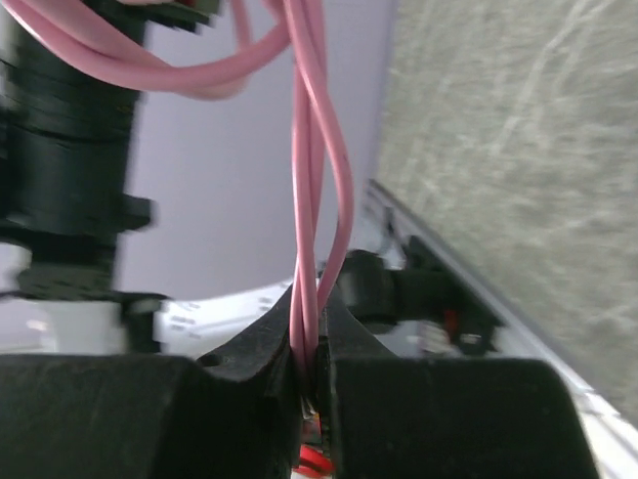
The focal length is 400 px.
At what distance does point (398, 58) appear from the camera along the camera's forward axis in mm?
597

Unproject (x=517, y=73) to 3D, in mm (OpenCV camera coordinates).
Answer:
(181, -151, 357)

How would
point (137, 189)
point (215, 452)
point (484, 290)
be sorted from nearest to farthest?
point (215, 452) → point (484, 290) → point (137, 189)

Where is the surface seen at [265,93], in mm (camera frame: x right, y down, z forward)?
(-83, -228, 629)

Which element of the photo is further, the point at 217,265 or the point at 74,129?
the point at 217,265

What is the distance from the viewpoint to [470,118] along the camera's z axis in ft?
1.412

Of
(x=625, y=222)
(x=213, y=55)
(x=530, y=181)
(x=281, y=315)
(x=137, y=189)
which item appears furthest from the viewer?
(x=137, y=189)

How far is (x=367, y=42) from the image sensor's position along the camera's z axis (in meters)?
0.626

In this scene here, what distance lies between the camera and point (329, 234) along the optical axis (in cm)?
76.4

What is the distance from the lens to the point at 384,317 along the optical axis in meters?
0.429

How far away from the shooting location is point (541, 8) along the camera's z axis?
328 mm

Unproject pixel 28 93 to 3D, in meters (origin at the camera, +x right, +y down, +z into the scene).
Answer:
(-0.123, -0.062, 0.171)

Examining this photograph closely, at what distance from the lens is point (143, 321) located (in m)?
0.451

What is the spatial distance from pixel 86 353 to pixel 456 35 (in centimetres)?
51.0

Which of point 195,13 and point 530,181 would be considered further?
point 530,181

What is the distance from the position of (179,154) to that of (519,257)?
1.686ft

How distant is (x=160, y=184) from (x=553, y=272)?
570mm

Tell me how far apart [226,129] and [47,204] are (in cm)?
47.6

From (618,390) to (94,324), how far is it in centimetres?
41.7

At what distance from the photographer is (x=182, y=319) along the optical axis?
1.461 ft

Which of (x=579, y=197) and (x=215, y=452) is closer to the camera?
(x=215, y=452)

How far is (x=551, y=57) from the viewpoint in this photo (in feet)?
1.050

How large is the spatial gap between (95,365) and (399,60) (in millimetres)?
639
